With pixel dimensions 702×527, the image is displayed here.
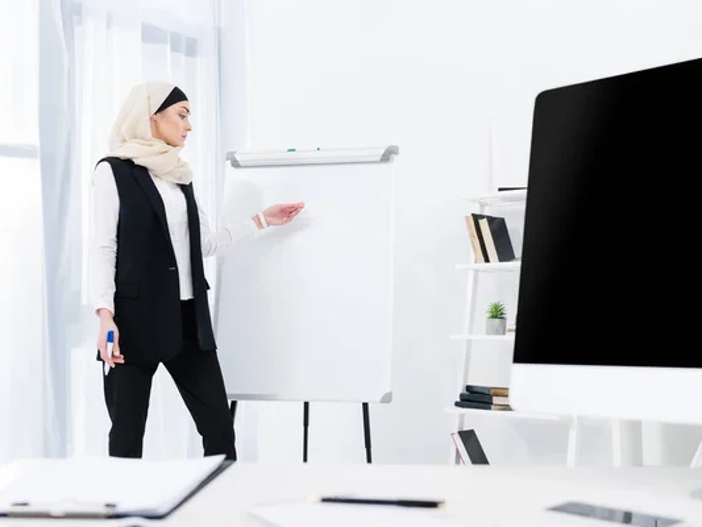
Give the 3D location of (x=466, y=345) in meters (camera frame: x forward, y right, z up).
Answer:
(3.13, 0.44, -0.31)

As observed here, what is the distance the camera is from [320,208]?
2.83 m

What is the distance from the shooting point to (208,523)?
650 mm

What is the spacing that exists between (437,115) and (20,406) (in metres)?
2.00

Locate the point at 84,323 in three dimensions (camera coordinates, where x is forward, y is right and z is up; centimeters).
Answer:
(291, -94, -21)

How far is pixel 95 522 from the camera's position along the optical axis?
0.66 metres

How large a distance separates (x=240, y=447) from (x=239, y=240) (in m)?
1.23

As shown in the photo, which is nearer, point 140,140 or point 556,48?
point 140,140

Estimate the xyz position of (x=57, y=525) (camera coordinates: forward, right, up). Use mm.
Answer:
(658, -234, -208)

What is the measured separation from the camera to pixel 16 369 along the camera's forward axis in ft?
8.59

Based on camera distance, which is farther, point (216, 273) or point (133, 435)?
point (216, 273)

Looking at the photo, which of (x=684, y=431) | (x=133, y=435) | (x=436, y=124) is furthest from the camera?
(x=436, y=124)

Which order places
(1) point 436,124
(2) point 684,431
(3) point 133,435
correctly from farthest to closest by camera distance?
(1) point 436,124 → (2) point 684,431 → (3) point 133,435

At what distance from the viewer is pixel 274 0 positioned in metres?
3.84

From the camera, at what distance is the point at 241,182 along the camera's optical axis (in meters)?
2.94

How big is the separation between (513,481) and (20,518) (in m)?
0.44

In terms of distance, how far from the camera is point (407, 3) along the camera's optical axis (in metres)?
3.59

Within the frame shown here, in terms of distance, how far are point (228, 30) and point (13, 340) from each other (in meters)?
1.78

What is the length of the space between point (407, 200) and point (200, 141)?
0.92m

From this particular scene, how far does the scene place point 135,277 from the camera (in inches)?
94.5

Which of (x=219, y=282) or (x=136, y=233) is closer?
(x=136, y=233)

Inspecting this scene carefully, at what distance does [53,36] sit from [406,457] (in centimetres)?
213

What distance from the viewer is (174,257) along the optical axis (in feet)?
8.05
